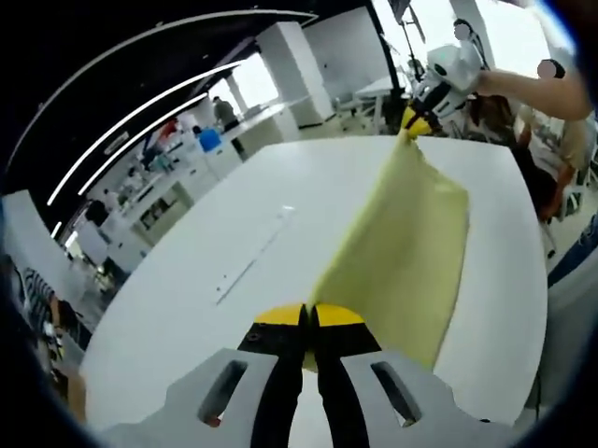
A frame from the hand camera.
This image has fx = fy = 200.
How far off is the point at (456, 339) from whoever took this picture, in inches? ~6.4 inches
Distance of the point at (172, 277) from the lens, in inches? ~18.7 inches
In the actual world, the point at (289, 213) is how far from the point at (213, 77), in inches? ~274.3 inches
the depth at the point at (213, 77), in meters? ~4.679 meters
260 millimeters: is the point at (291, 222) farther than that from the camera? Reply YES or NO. YES
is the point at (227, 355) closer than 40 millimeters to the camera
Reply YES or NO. NO
